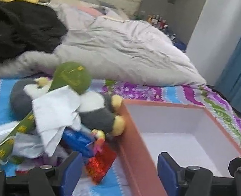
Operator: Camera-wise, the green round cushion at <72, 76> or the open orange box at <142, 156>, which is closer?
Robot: It looks like the open orange box is nearer.
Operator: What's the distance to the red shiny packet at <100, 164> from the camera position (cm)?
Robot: About 50.4 centimeters from the camera.
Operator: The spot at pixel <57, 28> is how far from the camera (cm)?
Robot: That's 102.1 centimeters.
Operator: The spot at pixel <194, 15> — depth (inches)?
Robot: It's roughly 80.1 inches from the lens.
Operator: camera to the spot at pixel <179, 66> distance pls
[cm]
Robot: Roughly 125.5 centimeters.
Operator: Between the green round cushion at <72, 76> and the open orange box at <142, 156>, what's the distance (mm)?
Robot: Roughly 270 millimeters in a straight line.
